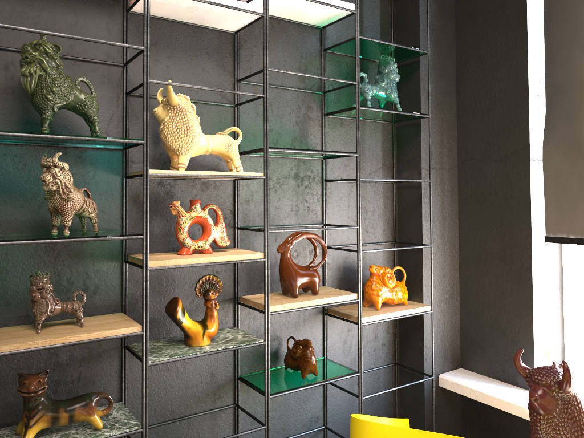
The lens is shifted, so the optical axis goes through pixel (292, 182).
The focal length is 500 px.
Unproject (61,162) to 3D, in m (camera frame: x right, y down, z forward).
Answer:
(-0.75, -0.06, 1.65)

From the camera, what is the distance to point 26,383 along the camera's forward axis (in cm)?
163

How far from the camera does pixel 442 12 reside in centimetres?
285

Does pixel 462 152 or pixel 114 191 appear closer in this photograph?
pixel 114 191

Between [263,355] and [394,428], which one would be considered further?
[263,355]

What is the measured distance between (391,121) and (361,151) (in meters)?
0.28

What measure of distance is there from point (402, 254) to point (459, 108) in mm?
894

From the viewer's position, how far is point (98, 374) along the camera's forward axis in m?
1.94

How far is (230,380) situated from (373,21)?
2.00 m

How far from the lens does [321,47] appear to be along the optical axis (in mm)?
2584

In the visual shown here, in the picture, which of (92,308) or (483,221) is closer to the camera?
(92,308)

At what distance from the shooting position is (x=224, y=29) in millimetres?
2274

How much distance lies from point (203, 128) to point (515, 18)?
1693mm

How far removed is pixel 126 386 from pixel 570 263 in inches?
87.6

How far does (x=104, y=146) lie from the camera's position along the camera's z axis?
6.46 feet

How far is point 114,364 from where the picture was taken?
6.48ft

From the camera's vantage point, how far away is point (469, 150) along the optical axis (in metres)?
2.81

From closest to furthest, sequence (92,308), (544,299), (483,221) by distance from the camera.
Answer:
(92,308), (544,299), (483,221)

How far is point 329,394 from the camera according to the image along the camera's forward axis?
8.38 ft

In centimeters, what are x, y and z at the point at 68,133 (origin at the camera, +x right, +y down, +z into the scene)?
(-85, -18, 191)

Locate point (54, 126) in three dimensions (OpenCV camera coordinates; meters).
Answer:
(-0.89, -0.21, 1.88)

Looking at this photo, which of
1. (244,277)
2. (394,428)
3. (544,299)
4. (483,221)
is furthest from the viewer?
(483,221)

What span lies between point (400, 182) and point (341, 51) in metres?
0.78
